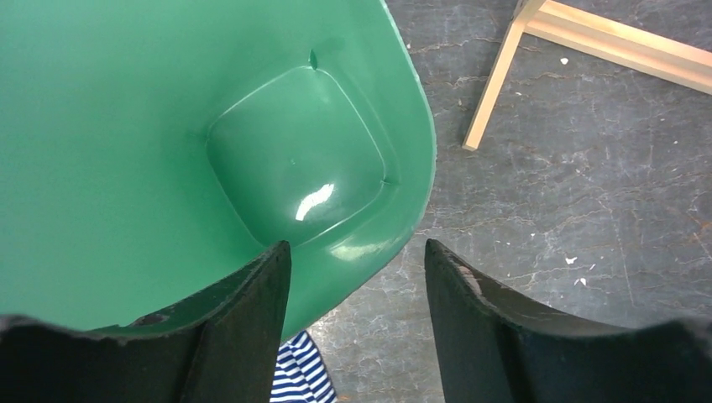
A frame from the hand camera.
To align with the gripper, the blue-and-white striped cloth located at x=302, y=382 must be shifted in the image frame to the right.
Best lateral move for the gripper to clear the mint-green trash bin located at x=216, y=122: right.
Vertical direction in the photo, the mint-green trash bin located at x=216, y=122 to the blue-and-white striped cloth located at x=302, y=382: down.
